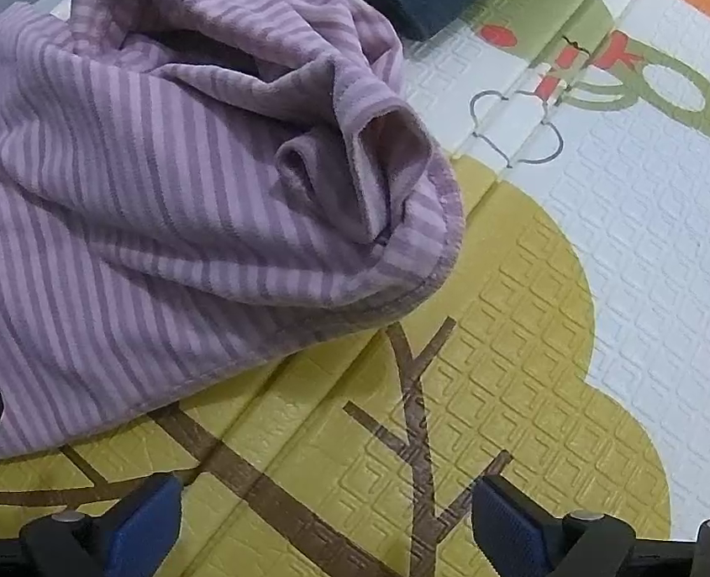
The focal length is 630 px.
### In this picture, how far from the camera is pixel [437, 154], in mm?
approx. 169 mm

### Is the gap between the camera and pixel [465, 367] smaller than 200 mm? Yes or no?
no

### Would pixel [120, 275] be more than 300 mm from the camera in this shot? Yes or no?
no

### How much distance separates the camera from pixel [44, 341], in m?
approx. 0.22 m

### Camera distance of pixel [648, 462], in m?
approx. 0.23 m

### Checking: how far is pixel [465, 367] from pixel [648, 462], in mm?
approx. 89 mm

